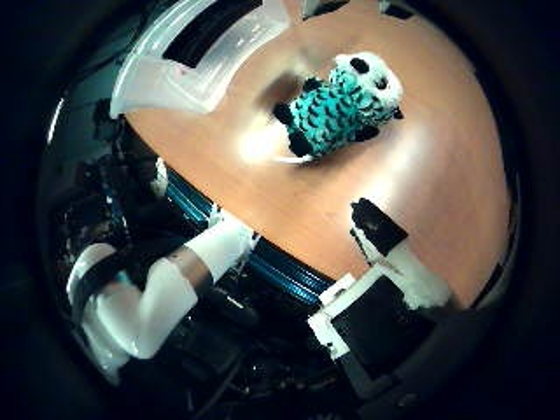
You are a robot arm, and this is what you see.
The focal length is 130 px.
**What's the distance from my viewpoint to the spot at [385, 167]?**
5.6 inches

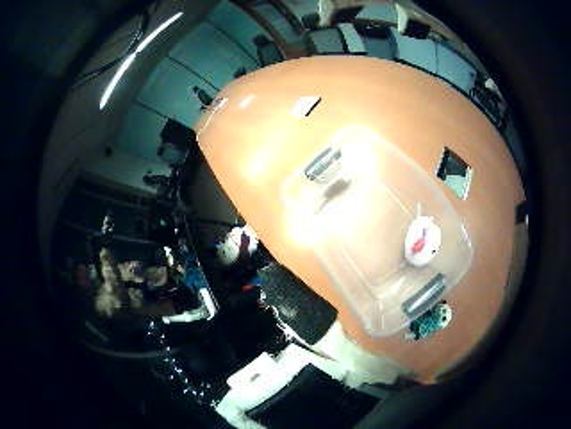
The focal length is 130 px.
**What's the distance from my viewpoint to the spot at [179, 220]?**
34.8 inches

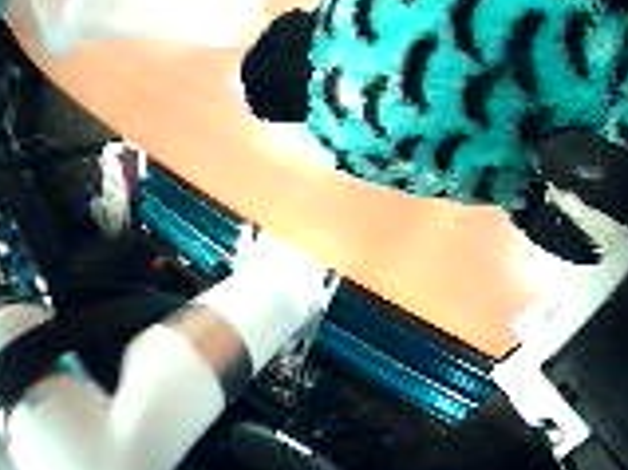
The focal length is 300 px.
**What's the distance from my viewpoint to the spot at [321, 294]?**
13.9 inches

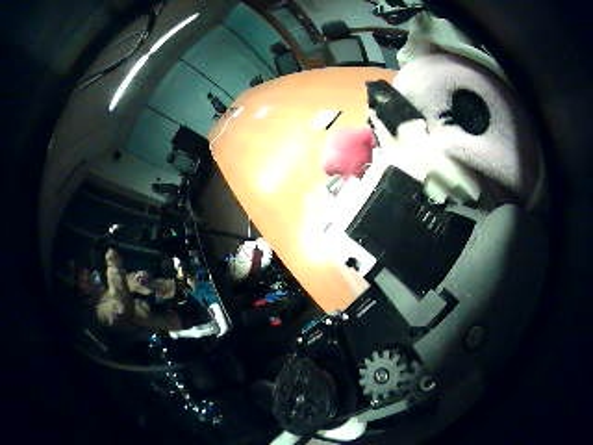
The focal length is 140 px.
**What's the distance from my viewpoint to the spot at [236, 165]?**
42.1 inches

